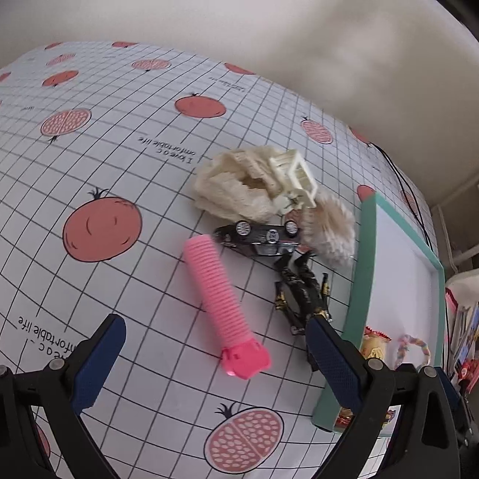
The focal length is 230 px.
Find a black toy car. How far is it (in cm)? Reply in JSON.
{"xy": [263, 240], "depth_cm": 17.3}
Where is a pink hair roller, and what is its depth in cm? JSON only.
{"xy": [244, 356], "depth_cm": 13.8}
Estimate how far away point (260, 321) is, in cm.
17.8
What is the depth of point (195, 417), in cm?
13.8
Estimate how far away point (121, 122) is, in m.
0.23
